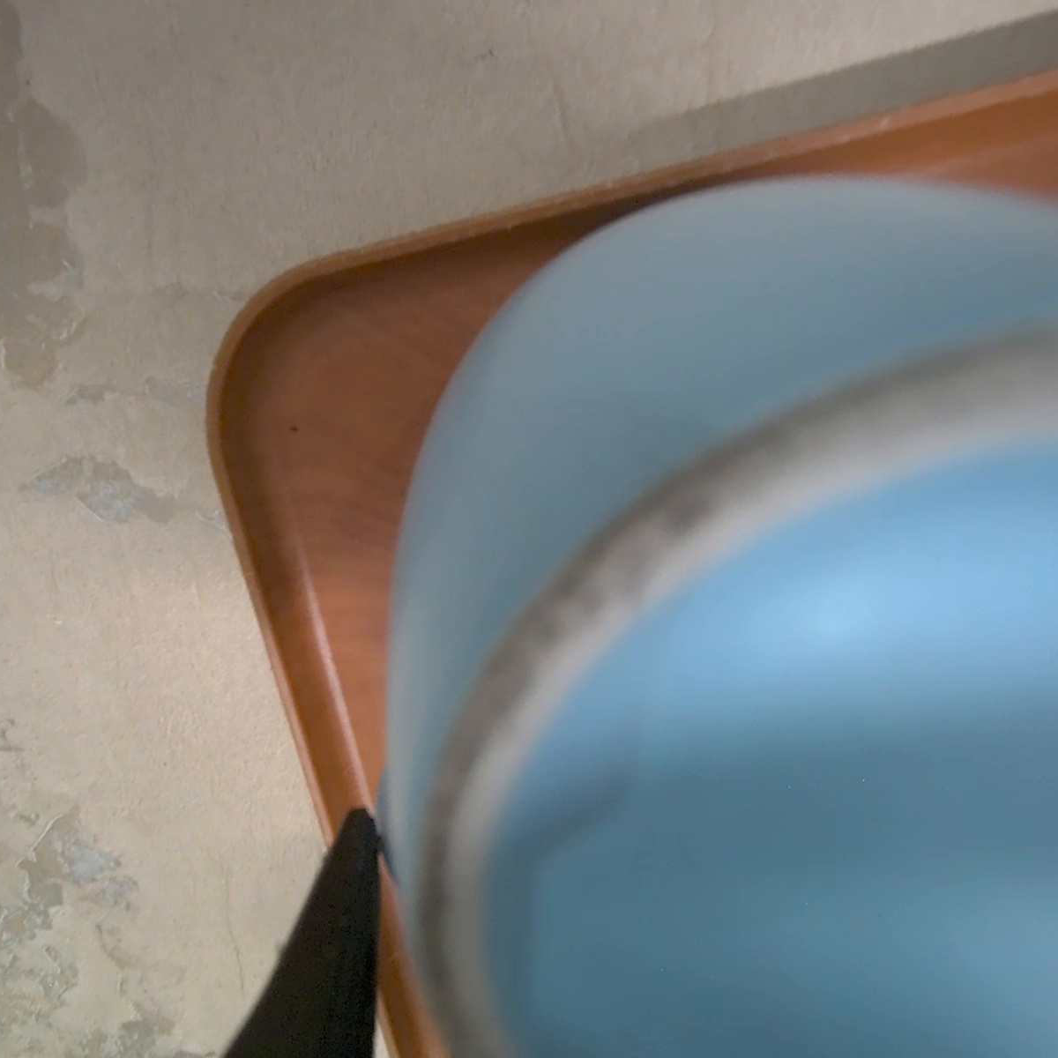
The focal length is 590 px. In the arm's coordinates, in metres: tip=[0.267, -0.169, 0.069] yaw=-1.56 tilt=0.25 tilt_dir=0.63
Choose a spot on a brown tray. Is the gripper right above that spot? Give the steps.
Brown tray: at (312, 438)
Where the gripper would land: (491, 664)
Error right in the image ≈ -0.040 m
Error up in the image ≈ 0.053 m
Image right, in the arm's axes = (cos(yaw), sin(yaw)) = (cos(-1.56), sin(-1.56)) = (0.011, -1.000)
Image up, in the arm's axes = (-sin(yaw), cos(yaw)) = (1.000, 0.011)
Move = error right × image right + error up × image up = -0.040 × (0.011, -1.000) + 0.053 × (1.000, 0.011) = (0.053, 0.041) m
New position = tip + move = (0.267, -0.169) + (0.053, 0.041) = (0.320, -0.128) m
Length of the move = √(0.053² + 0.041²) = 0.067 m
Lined up (within 0.02 m)? 0.067 ≥ 0.02, so no
